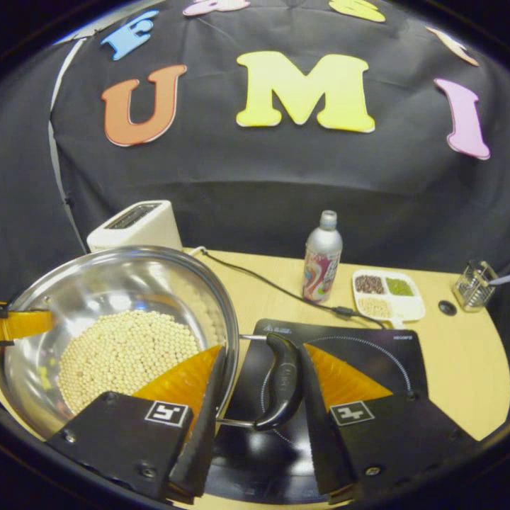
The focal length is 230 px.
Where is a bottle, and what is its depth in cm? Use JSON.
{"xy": [323, 256], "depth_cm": 37.7}
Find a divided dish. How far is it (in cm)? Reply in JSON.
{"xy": [416, 308], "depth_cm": 38.2}
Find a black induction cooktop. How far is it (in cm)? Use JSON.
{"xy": [370, 354], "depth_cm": 28.1}
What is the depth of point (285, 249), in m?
0.69
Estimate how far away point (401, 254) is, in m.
0.61
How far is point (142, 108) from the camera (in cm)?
45.8
